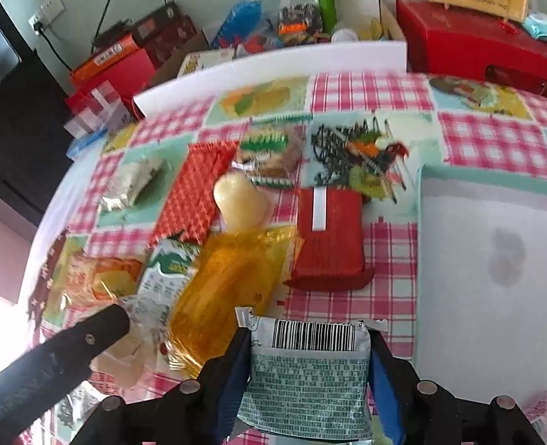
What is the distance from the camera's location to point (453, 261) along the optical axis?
152mm

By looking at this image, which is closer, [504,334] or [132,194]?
[504,334]

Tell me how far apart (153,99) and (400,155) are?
376mm

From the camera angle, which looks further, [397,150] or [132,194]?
[132,194]

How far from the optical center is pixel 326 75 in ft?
0.962

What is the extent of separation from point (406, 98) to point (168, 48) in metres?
0.496

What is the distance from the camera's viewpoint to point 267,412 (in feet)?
0.300

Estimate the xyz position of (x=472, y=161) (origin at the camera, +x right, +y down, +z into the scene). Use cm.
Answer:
(16.6, -5.9, 18.7)

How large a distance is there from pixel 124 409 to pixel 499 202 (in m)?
0.249

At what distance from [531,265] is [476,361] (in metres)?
0.081

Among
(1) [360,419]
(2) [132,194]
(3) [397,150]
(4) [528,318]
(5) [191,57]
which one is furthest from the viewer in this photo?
(5) [191,57]

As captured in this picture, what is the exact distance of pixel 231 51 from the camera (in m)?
0.435

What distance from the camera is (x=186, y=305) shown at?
141mm

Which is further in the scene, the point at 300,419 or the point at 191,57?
the point at 191,57

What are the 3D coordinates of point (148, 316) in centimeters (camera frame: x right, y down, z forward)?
(-8.5, 5.9, 16.3)

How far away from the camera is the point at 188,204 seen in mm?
236

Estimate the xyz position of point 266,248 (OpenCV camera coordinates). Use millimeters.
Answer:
(-4, 16, 165)

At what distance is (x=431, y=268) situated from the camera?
0.156 metres

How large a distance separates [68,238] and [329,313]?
345 millimetres

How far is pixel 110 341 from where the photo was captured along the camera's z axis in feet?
0.385

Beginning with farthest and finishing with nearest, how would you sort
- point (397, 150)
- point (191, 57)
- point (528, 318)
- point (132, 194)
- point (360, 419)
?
point (191, 57)
point (132, 194)
point (397, 150)
point (528, 318)
point (360, 419)

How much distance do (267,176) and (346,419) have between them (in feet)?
0.590

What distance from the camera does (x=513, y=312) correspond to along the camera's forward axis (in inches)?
4.65
